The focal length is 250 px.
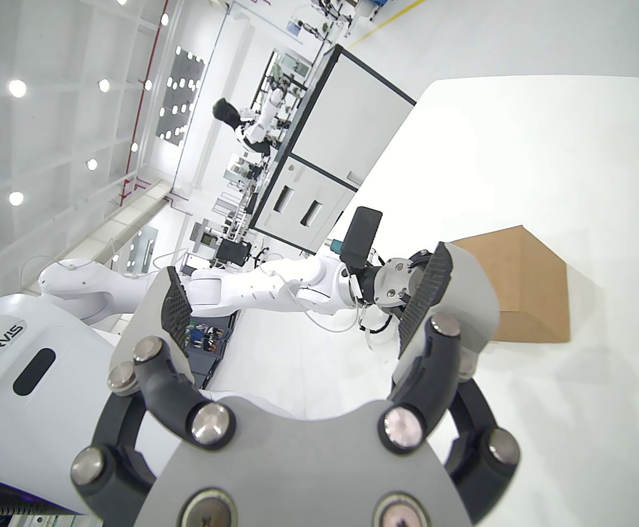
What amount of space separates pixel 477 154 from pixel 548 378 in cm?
32.9

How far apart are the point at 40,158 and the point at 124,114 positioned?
1.77 m

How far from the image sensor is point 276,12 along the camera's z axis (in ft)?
14.82

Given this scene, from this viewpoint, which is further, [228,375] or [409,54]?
[228,375]

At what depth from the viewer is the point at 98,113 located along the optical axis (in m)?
4.14

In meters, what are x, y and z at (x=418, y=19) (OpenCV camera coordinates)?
(1.092, -2.678, 2.549)

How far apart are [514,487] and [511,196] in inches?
12.23

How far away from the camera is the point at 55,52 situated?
297.5 cm

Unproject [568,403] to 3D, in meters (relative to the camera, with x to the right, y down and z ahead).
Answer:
(0.210, 0.118, 0.203)

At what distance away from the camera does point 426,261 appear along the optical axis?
318 mm

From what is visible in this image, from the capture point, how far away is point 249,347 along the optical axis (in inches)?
140.28

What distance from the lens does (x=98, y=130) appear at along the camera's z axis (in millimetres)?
4334

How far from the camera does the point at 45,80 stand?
3073mm

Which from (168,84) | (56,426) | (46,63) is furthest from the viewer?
(168,84)

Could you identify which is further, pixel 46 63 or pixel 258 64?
pixel 258 64

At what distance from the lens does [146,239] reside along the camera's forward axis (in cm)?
565.9

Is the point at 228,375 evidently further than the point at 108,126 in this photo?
No

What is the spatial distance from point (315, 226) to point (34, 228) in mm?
5837

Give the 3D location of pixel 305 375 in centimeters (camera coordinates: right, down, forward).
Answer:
(-12.9, 91.0, 205.8)

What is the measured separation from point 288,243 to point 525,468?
1052mm

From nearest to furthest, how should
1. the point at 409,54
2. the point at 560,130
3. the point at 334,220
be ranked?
the point at 560,130
the point at 334,220
the point at 409,54

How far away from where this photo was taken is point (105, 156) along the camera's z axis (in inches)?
184.50

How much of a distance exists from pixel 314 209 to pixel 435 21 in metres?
2.63
